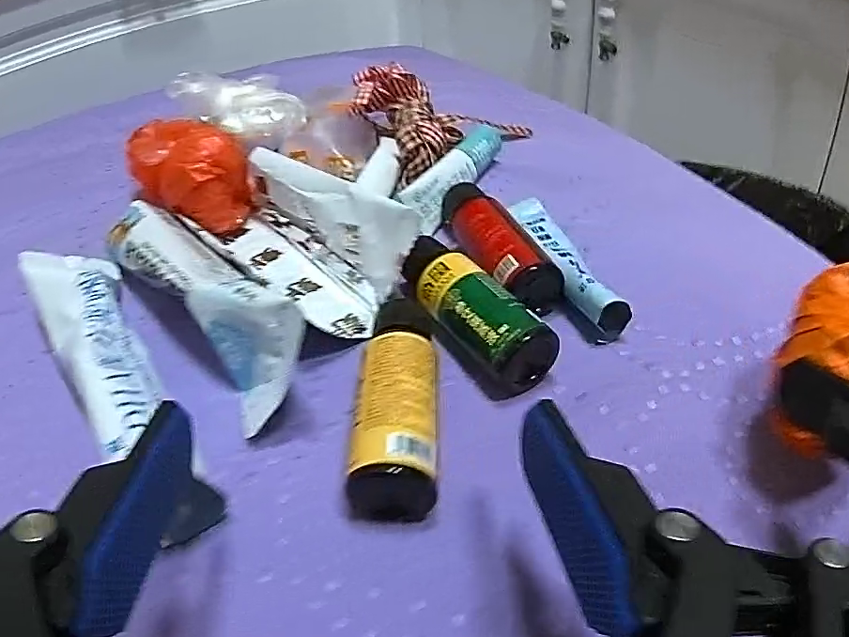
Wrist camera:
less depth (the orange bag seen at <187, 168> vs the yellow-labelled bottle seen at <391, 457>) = The yellow-labelled bottle.
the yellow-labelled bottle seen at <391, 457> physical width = 0.022 m.
